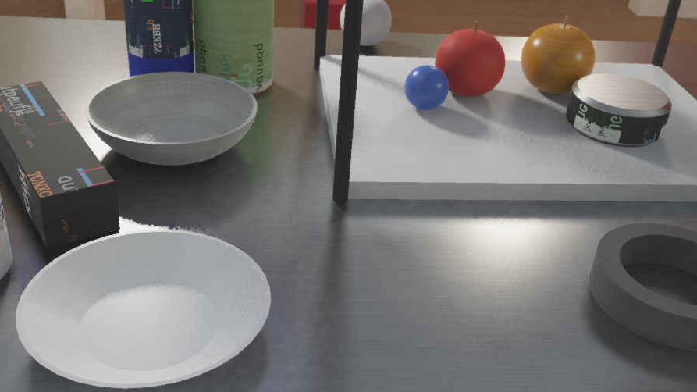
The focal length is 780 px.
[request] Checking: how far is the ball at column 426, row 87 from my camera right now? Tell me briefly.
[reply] The depth is 681mm.
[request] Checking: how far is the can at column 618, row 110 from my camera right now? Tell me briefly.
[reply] The depth is 654mm.
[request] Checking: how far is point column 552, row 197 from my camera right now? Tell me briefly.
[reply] The depth is 615mm.
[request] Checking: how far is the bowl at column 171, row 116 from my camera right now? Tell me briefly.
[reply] The depth is 681mm.
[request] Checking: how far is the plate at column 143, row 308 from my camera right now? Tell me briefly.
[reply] The depth is 468mm.
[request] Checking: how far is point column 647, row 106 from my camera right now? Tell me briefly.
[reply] The depth is 660mm.
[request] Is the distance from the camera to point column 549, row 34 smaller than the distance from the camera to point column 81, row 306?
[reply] No.
